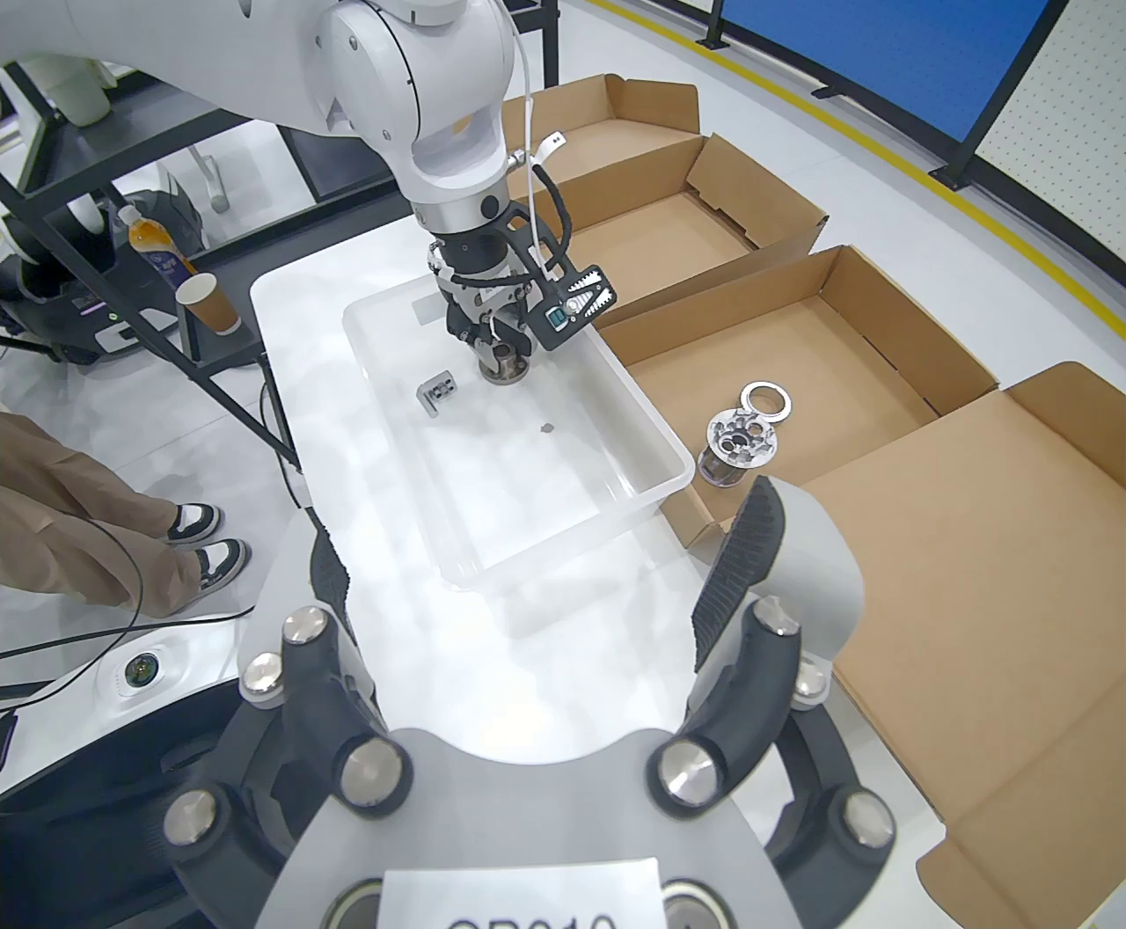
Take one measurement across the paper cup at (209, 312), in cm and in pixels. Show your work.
Physical size ~ 14.7 cm
Edges: (189, 278), (223, 334)
Apparent size = sqrt((223 - 189)**2 + (334 - 278)**2) = 66 px
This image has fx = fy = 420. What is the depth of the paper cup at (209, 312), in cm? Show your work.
Distance = focal length * physical size / apparent size = 420 * 14.7 / 66 = 93.5 cm
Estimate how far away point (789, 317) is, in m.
0.489
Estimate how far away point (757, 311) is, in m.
0.486
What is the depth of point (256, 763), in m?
0.071
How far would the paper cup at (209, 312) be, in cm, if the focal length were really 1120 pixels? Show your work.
Distance = focal length * physical size / apparent size = 1120 * 14.7 / 66 = 249.5 cm
